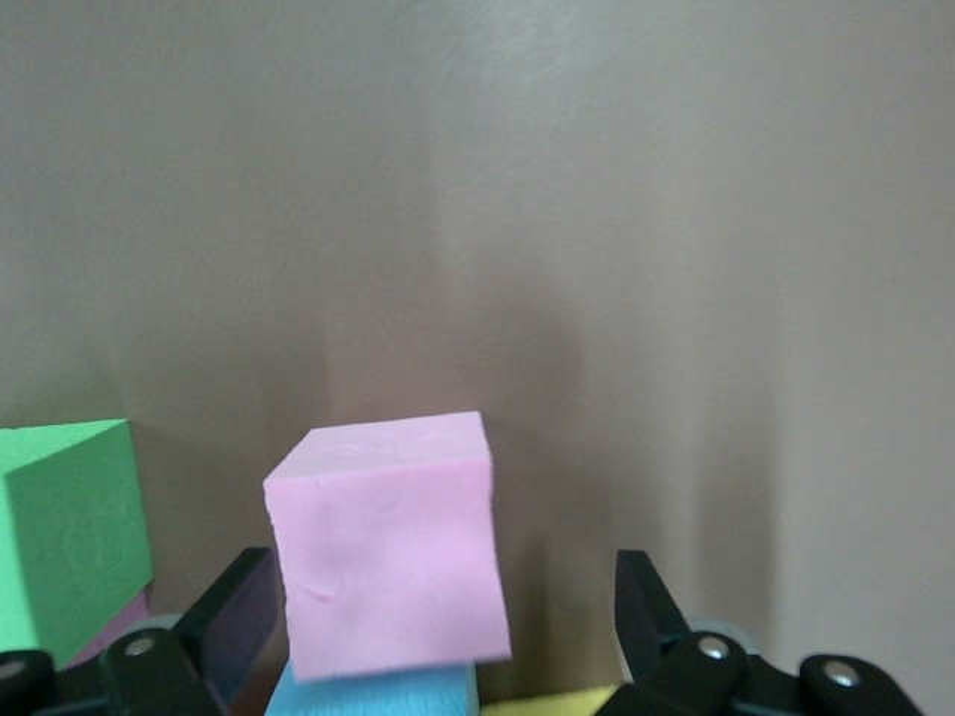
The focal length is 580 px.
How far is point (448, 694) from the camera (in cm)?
16.0
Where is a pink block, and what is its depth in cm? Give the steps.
Pixel: (379, 506)
Opposite edges: (279, 557), (493, 535)
Size in pixels = √((493 − 279)² + (557 − 535)²) = 215 px
Real size ≈ 5.5 cm
Distance from the camera = focal length × real size ÷ size in pixels = 580 × 5.5 ÷ 215 = 14.8 cm
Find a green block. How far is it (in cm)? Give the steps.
Pixel: (75, 540)
Opposite edges: (76, 424), (76, 654)
Size in pixels = 654 − 424 = 230 px
Real size ≈ 7.2 cm
Distance from the camera = focal length × real size ÷ size in pixels = 580 × 7.2 ÷ 230 = 18.2 cm
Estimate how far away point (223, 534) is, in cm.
21.3
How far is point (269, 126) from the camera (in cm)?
19.5
